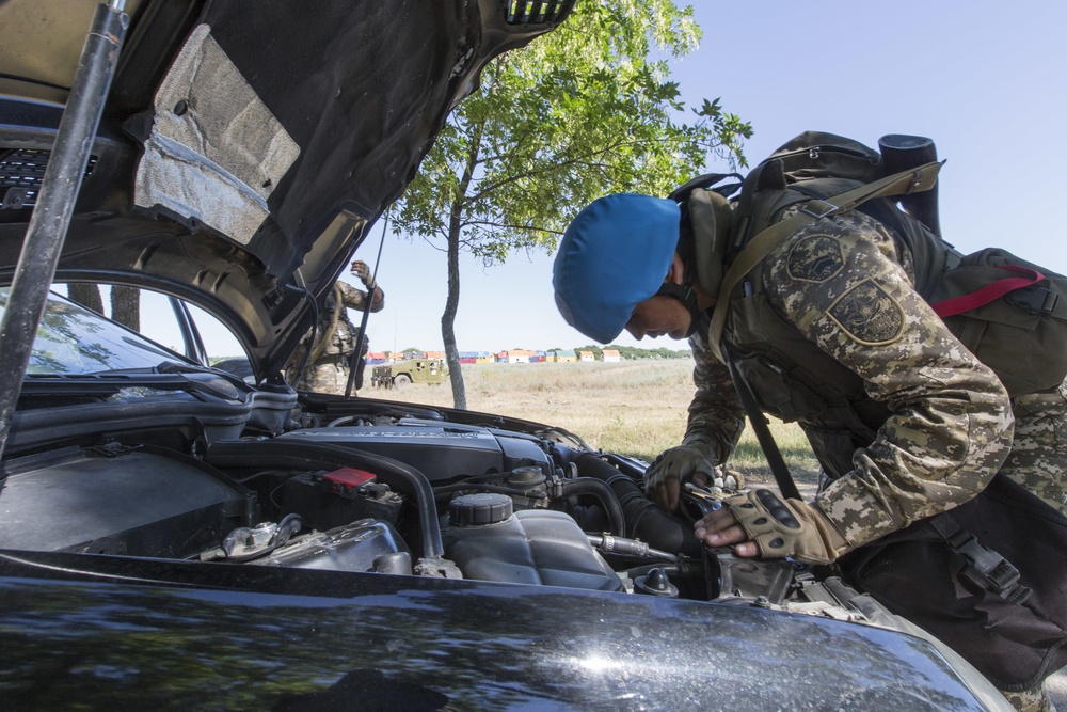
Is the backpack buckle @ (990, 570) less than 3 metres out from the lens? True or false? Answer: True
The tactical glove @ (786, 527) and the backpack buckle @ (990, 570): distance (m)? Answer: A string stretched from the tactical glove @ (786, 527) to the backpack buckle @ (990, 570) would measure 0.32 metres.
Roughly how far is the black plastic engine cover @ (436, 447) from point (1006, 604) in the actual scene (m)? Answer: Measured in 3D, the distance from the black plastic engine cover @ (436, 447) to point (1006, 604) is 0.98 metres.
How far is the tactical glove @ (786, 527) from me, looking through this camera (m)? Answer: The scene depth at the tactical glove @ (786, 527) is 1.23 metres.
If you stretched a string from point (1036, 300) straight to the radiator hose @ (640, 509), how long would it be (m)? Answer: Going straight from point (1036, 300) to the radiator hose @ (640, 509) covers 0.74 metres.
